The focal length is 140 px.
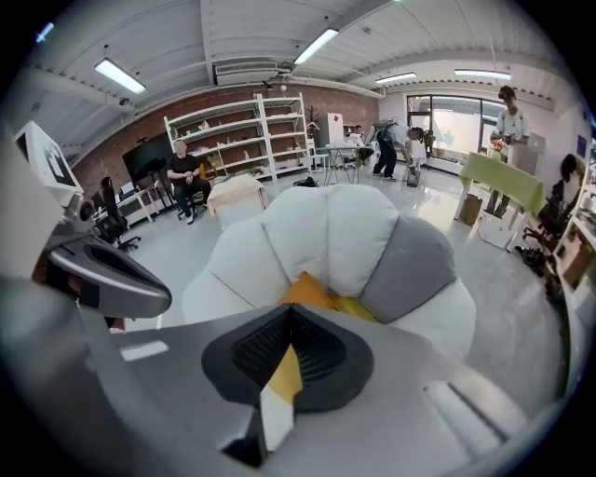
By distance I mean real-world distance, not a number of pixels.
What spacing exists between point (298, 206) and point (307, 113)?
4369mm

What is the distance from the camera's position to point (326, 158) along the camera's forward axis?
11.901 feet

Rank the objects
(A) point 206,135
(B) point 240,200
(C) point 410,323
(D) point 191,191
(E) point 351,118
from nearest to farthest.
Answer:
(C) point 410,323
(B) point 240,200
(D) point 191,191
(A) point 206,135
(E) point 351,118

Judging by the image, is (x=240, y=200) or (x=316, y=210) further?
(x=240, y=200)

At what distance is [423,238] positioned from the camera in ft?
1.00

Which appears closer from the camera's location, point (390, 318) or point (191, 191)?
point (390, 318)

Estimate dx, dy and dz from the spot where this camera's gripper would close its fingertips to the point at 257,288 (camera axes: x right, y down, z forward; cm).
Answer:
(-11.9, 12.4, 33.4)

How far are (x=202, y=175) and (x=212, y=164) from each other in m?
0.58

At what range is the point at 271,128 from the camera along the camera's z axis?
10.257 feet

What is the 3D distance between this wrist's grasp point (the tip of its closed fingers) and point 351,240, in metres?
0.35

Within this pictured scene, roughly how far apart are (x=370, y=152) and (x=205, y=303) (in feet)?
15.63

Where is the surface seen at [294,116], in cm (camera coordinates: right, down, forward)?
(-2.2, -283.9, 280.0)

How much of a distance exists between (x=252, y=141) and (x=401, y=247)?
343.2 cm

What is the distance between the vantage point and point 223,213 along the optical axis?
1.27m

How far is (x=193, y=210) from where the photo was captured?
2.09m

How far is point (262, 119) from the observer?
249.3 centimetres

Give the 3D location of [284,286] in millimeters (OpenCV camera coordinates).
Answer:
(-40, 184, 483)

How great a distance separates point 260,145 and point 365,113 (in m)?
4.11

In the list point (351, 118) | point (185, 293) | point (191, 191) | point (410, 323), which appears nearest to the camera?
point (410, 323)

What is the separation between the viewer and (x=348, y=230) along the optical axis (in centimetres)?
41.2

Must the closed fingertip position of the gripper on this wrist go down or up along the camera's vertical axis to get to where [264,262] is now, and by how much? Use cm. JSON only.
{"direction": "down", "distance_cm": 3.8}

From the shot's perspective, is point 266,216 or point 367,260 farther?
point 266,216

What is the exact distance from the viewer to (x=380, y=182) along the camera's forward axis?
2344 millimetres

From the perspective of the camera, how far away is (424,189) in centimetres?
188.7

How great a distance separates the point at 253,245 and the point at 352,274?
0.34 metres

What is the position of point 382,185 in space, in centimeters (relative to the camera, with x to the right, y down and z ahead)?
(151.8, -86.1, 216.8)

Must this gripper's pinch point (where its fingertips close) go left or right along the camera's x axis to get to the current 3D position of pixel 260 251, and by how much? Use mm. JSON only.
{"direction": "left", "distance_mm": 111}
